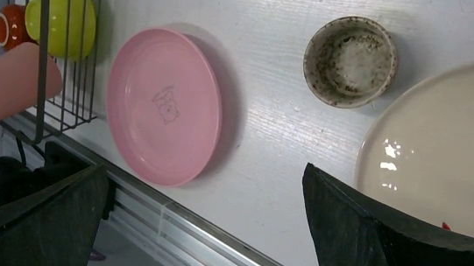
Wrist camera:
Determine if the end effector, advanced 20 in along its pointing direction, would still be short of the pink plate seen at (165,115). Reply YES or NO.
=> NO
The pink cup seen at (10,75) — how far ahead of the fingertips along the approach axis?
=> About 9.9 in
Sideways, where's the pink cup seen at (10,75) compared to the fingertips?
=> Left: 10.2 in
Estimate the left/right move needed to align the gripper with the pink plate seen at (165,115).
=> Left: 2.5 in
